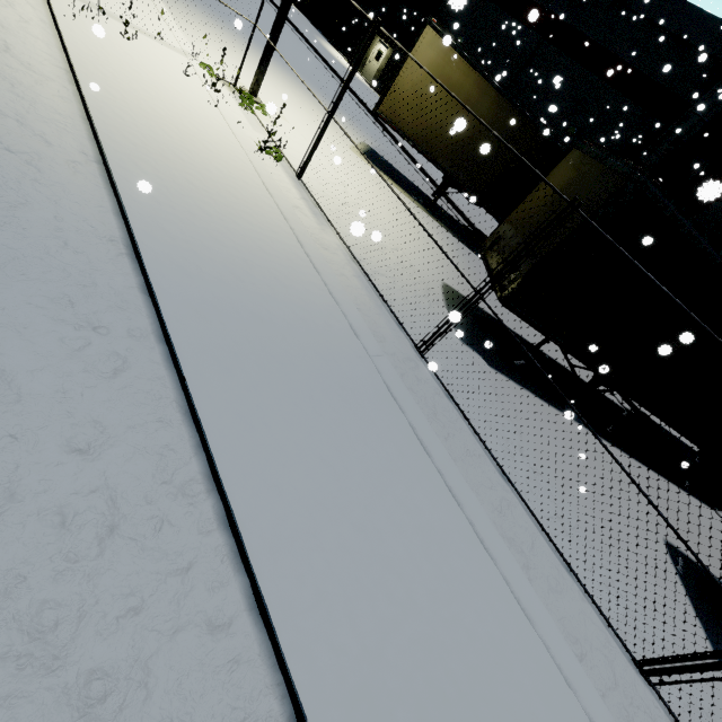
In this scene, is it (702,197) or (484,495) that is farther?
(484,495)

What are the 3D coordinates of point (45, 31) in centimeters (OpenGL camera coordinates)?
(-507, 531, -581)

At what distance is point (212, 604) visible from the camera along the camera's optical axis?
246 centimetres

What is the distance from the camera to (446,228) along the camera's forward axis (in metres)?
13.7

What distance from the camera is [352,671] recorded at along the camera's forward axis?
8.40 ft

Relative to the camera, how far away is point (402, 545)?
11.3ft

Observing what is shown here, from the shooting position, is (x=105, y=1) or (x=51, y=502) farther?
(x=105, y=1)

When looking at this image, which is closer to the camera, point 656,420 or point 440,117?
point 440,117

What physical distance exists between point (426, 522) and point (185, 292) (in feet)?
11.6

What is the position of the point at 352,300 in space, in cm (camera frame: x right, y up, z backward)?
(-14, 102, -608)

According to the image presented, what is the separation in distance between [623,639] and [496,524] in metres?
2.24

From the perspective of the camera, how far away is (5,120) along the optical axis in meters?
4.11

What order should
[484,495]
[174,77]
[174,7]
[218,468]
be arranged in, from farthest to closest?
[174,7], [174,77], [484,495], [218,468]

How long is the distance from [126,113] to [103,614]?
21.1 feet

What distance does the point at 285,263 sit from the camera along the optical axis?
5.33 m

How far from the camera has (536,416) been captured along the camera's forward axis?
25.5ft

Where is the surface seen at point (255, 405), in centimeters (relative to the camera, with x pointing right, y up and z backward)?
(-101, -43, -347)

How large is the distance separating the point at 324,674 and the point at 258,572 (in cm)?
79

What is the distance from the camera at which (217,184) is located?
5.60 m

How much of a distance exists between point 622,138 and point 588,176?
1591 cm

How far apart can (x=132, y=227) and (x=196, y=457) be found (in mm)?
2746

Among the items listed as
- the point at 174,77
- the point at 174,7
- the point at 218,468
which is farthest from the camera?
the point at 174,7

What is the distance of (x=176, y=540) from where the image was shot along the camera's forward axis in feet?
8.42
